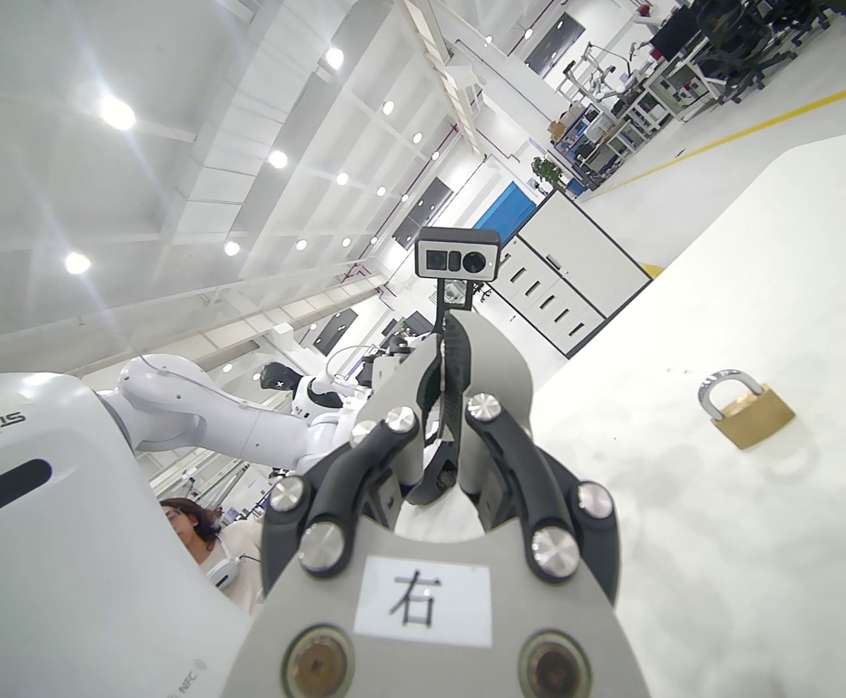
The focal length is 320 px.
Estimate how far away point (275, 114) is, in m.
3.122
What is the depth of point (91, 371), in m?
3.241
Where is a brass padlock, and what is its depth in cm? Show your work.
Location: (756, 415)
Endpoints: (718, 429), (762, 385)
Size in pixels = sqrt((762 - 718)^2 + (429 - 385)^2) = 62 px
True size ≈ 4.2 cm
Distance = focal length * true size / size in pixels = 320 * 4.2 / 62 = 21.7 cm
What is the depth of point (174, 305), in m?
3.815
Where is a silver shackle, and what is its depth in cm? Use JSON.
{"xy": [730, 374], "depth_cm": 21.3}
